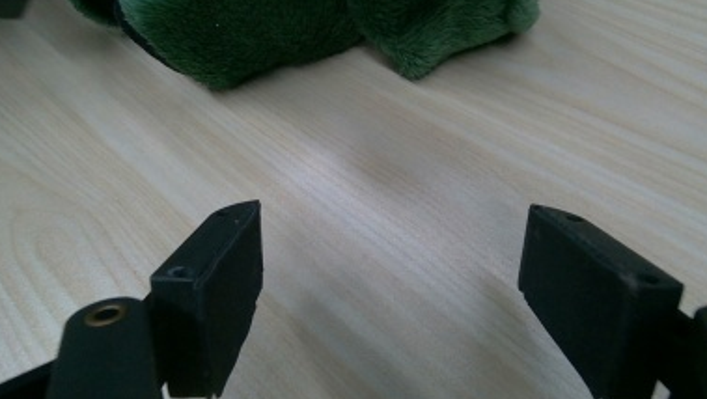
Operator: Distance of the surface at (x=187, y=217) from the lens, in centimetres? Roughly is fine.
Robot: About 13cm from the camera.
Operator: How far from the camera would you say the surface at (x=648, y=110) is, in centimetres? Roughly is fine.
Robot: Around 14cm.
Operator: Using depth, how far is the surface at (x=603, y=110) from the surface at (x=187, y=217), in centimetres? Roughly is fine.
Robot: Roughly 15cm in a straight line.
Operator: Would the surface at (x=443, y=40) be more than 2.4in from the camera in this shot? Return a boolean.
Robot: true
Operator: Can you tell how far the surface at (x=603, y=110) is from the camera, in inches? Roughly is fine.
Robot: About 6in from the camera.
